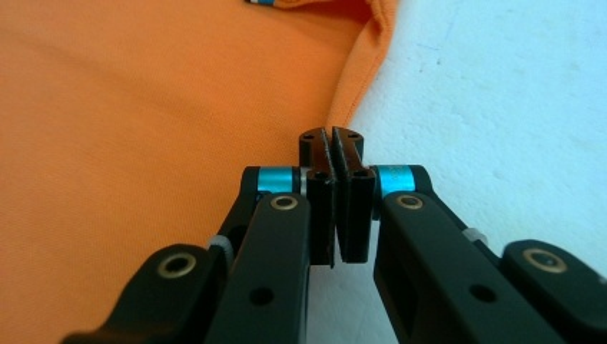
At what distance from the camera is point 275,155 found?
0.412 ft

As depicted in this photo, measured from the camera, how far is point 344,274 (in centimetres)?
9.9

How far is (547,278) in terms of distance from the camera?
0.177 feet

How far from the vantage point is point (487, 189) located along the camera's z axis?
116 millimetres

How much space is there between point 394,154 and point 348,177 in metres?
0.047

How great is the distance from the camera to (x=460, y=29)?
15.6 centimetres

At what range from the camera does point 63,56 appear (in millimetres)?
151

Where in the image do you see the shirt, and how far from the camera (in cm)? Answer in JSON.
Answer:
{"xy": [143, 129], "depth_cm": 13.3}

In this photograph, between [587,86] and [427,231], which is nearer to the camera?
[427,231]

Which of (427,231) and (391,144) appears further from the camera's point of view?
(391,144)

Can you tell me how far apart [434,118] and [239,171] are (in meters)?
0.084

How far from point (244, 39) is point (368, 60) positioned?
2.46 inches

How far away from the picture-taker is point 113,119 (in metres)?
0.135

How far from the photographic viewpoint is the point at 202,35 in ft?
0.512

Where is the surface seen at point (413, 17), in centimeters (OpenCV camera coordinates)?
(5.7, -7.9, 16.0)

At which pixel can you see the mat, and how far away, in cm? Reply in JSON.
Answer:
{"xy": [501, 92], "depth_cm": 13.7}

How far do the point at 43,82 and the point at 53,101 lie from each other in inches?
0.53

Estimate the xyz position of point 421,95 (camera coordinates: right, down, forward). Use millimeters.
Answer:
(52, -34, 137)

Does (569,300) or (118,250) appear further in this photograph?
(118,250)
